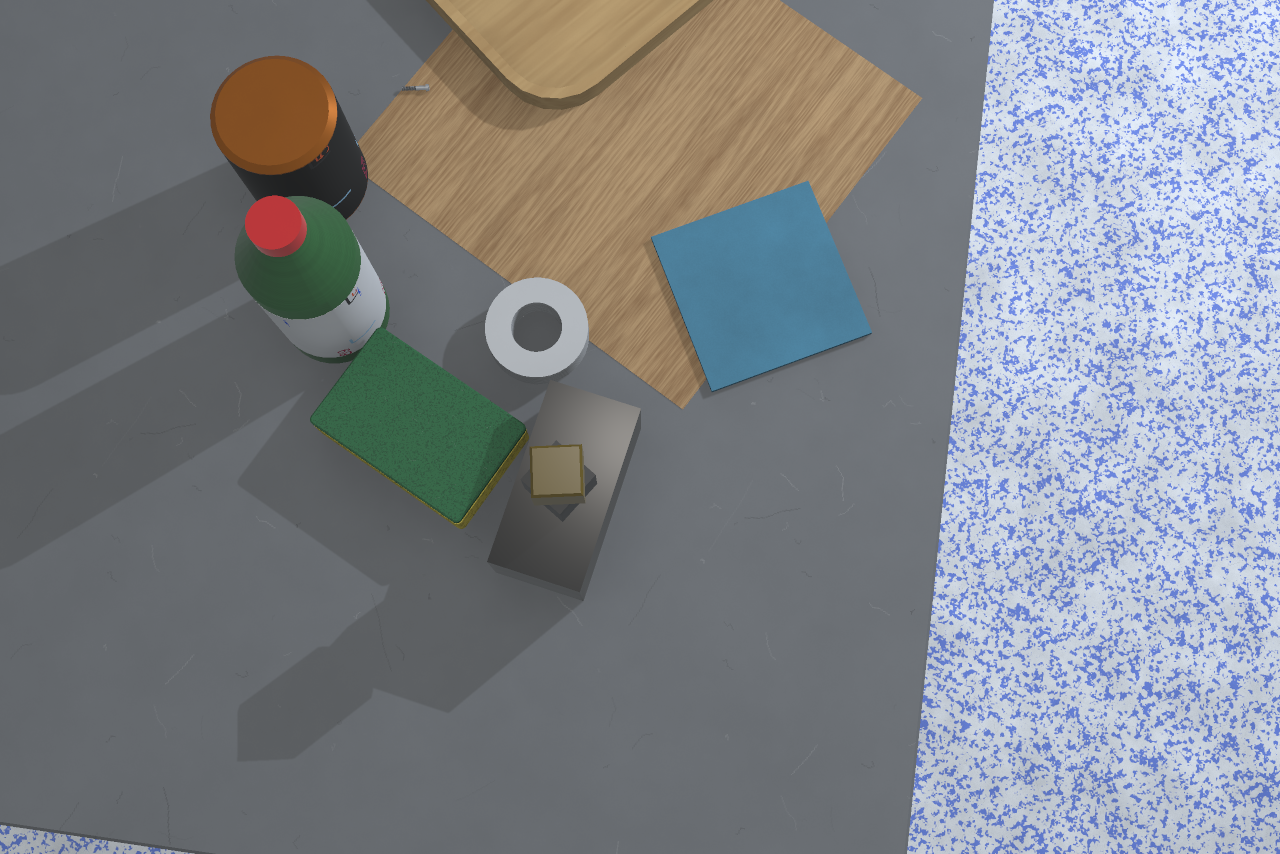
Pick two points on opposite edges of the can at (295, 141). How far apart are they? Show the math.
Real size ≈ 7.0 cm
Edges: (236, 171), (344, 117)
Apparent size = √((344 − 236)² + (171 − 117)²) = 121 px
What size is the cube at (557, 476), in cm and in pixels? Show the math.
Real size ≈ 3.2 cm
Edges: (556, 445), (558, 503)
Apparent size = √((558 − 556)² + (503 − 445)²) = 58 px
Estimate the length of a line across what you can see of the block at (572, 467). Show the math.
Real size ≈ 11.8 cm
Edges: (534, 584), (597, 395)
Apparent size = √((597 − 534)² + (584 − 395)²) = 199 px
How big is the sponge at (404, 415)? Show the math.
Real size ≈ 11.7 cm
Edges: (343, 373), (498, 481)
Apparent size = √((498 − 343)² + (481 − 373)²) = 189 px
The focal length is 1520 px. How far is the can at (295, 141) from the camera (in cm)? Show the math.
Distance = focal length × real size / apparent size = 1520 × 7.0 / 121 = 87.9 cm
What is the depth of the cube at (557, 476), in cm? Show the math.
Distance = focal length × real size / apparent size = 1520 × 3.2 / 58 = 83.9 cm
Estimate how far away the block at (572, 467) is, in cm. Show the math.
Distance = focal length × real size / apparent size = 1520 × 11.8 / 199 = 90.1 cm
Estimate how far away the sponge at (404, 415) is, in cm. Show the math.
Distance = focal length × real size / apparent size = 1520 × 11.7 / 189 = 94.1 cm
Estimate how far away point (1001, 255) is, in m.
1.693
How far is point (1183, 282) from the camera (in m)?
1.686
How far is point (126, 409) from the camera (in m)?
0.958
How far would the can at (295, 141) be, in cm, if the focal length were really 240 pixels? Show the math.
Distance = focal length × real size / apparent size = 240 × 7.0 / 121 = 13.9 cm
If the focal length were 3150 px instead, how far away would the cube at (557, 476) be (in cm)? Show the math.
Distance = focal length × real size / apparent size = 3150 × 3.2 / 58 = 173.8 cm
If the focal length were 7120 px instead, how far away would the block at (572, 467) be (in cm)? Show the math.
Distance = focal length × real size / apparent size = 7120 × 11.8 / 199 = 422.2 cm
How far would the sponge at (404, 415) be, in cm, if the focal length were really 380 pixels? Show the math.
Distance = focal length × real size / apparent size = 380 × 11.7 / 189 = 23.5 cm
